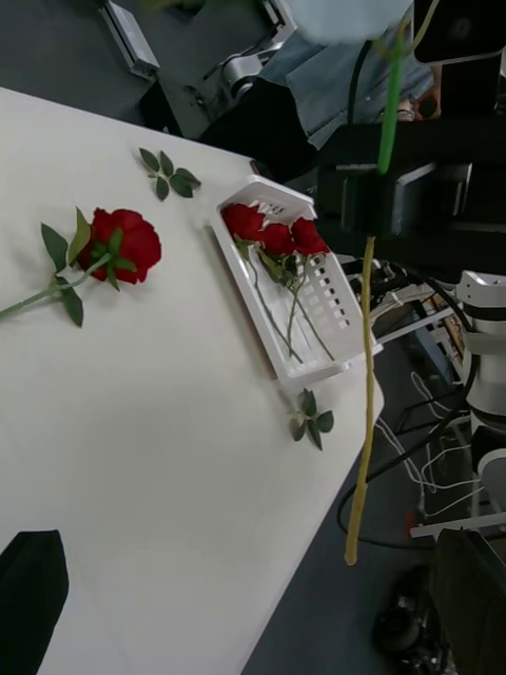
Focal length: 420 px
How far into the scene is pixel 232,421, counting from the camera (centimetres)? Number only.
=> 58.6
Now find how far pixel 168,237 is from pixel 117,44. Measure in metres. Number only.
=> 2.295
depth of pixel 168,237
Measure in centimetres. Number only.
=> 64.7
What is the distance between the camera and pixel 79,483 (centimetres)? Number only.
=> 38.2
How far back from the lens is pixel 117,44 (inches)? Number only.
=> 90.0
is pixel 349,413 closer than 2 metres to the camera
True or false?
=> true
